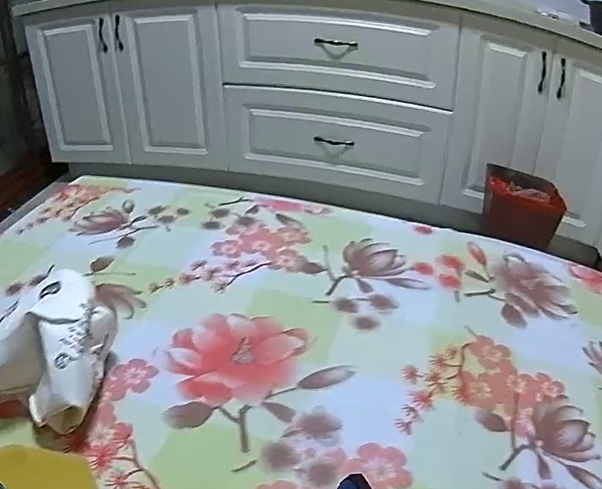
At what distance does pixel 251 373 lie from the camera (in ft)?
0.829

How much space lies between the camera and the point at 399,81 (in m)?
1.458

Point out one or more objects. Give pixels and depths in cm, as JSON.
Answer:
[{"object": "floral cloth", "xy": [410, 389], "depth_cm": 25.1}, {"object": "small red bin", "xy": [524, 202], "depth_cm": 132.7}]

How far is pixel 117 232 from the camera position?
375 millimetres

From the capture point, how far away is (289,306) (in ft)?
0.997

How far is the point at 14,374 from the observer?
0.203 meters

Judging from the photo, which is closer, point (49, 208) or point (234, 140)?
point (49, 208)

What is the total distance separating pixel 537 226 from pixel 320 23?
33.31 inches

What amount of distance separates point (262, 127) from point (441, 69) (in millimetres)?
615

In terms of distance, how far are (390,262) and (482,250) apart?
87 mm

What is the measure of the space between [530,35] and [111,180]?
1.335 m

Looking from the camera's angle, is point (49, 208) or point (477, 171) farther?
point (477, 171)

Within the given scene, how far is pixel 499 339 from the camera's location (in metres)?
0.294

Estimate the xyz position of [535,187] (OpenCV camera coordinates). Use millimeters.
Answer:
(729, -207, 1419)

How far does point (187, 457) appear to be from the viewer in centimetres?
20.4

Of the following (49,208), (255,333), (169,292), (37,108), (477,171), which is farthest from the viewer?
(37,108)

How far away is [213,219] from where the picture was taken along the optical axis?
0.394m

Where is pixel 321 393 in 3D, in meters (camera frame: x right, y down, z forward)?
(0.012, 0.074, 0.244)
